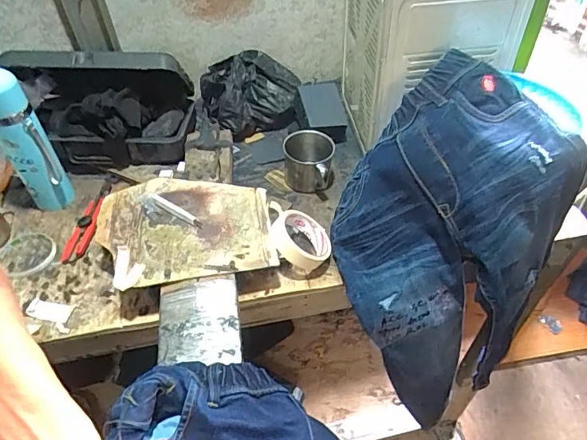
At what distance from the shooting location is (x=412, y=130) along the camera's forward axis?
1.920 ft

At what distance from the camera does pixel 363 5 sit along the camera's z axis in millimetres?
702

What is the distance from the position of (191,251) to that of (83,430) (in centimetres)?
30.2

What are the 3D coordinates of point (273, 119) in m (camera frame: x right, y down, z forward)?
(-0.038, -0.195, 0.879)

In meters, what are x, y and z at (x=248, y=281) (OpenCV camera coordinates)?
(-0.065, 0.089, 0.656)

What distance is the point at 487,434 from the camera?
1.287m

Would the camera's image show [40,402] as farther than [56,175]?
No

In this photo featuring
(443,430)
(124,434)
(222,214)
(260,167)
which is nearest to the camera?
(124,434)

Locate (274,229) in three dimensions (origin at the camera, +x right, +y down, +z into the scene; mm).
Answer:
(-27, 13, 657)

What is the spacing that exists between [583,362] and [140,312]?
1.430 m

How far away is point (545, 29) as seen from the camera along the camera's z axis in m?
2.028

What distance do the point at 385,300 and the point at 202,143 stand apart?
41.8cm

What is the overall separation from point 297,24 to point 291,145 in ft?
1.094

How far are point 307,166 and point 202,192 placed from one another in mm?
182

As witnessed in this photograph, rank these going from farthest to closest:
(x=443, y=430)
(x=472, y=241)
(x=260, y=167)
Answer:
(x=443, y=430) → (x=260, y=167) → (x=472, y=241)

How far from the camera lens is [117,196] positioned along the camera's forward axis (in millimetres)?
691

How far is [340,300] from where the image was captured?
688mm

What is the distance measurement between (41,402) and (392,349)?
1.428ft

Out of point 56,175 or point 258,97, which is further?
point 258,97

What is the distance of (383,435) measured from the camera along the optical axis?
49.95 inches

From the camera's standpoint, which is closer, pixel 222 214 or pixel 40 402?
pixel 40 402

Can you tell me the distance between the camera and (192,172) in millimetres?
768

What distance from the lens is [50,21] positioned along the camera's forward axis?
889 millimetres
